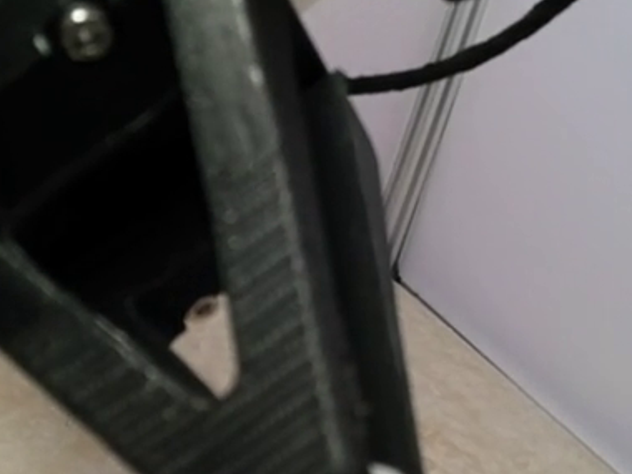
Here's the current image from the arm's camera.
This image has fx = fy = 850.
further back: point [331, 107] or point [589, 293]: Point [589, 293].
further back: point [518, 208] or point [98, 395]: Point [518, 208].
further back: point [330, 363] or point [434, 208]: Point [434, 208].
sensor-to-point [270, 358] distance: 3.3 in.
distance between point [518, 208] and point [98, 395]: 32.9 in.
